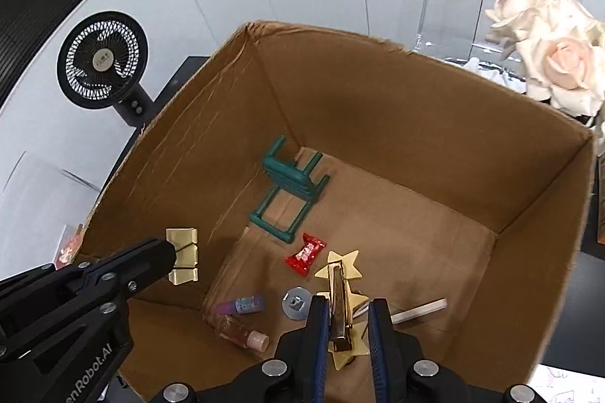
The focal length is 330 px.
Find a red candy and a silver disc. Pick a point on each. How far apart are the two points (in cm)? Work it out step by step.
Red candy: pixel (305, 252), depth: about 36.6 cm
Silver disc: pixel (296, 304), depth: about 35.6 cm
Gap across the image: about 5.9 cm
Depth gap = 36.6 - 35.6 = 1.0 cm
Total distance = sqrt(gap across the image^2 + depth gap^2) = sqrt(5.9^2 + 1.0^2) = 6.0 cm
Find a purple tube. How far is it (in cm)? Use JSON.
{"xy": [243, 305], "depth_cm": 35.2}
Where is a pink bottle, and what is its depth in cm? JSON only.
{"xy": [240, 335], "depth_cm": 34.6}
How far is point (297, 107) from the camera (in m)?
0.32
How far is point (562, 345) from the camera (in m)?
0.32
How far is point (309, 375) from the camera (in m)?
0.08
